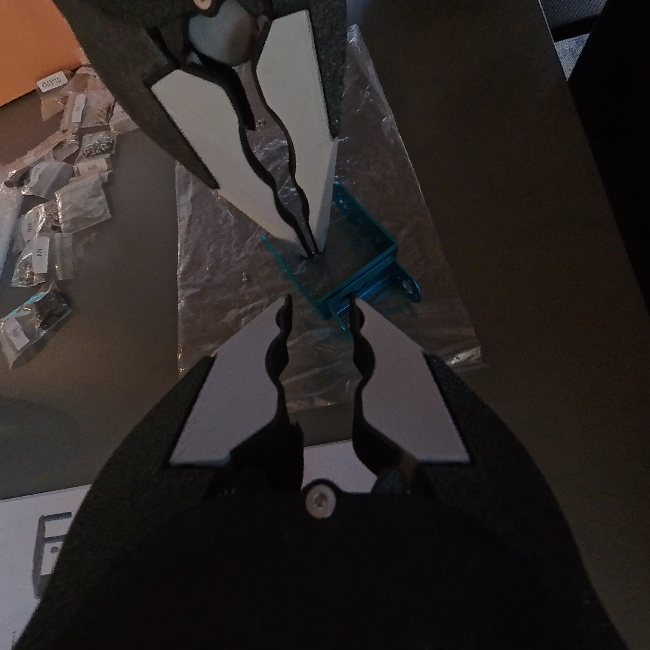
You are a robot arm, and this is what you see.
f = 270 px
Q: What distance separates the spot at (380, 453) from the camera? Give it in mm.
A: 71mm
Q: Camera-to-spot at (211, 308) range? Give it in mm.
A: 184mm
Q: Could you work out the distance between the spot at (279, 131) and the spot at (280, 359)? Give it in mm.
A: 202mm
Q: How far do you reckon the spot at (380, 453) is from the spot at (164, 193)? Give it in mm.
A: 253mm
